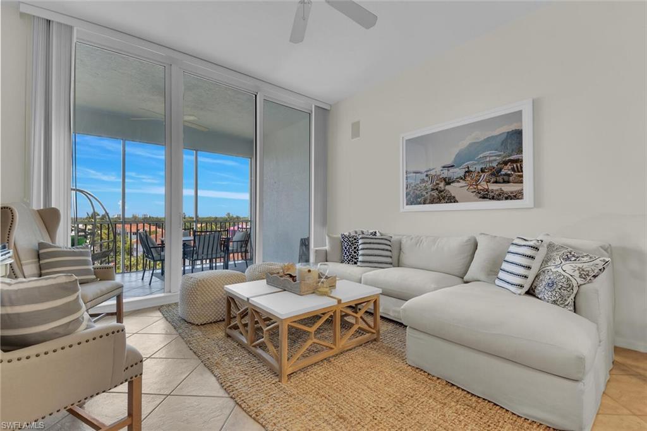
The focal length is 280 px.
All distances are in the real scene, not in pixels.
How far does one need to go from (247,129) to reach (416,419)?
3861mm

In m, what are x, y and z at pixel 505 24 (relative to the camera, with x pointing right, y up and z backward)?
(1.78, 1.88, -2.78)

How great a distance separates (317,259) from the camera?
3598mm

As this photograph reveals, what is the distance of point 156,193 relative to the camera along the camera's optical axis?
11.0 feet

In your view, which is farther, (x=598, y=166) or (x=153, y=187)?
(x=153, y=187)

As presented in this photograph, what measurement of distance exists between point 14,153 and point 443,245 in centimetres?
409

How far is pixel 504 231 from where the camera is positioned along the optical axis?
280 centimetres

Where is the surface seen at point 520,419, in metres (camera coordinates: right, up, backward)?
(0.96, -1.00, -1.38)

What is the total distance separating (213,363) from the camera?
6.22 feet

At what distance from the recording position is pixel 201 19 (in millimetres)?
2740

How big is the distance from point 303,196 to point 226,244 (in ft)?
4.80

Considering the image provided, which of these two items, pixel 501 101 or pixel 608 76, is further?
pixel 501 101

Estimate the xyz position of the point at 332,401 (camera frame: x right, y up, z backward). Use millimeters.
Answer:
(46, -992, -1512)

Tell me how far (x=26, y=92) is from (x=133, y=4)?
4.11 ft

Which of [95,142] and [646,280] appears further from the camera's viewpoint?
[95,142]

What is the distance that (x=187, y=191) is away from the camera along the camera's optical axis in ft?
11.6

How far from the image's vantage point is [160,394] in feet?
5.24

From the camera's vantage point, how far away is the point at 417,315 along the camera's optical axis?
5.96 feet

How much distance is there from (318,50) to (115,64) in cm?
225

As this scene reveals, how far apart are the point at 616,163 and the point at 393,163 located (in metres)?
2.13

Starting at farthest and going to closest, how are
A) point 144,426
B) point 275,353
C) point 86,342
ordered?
point 275,353 → point 144,426 → point 86,342

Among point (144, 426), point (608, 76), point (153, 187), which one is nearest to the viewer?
point (144, 426)

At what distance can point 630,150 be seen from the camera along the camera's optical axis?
2.13 m
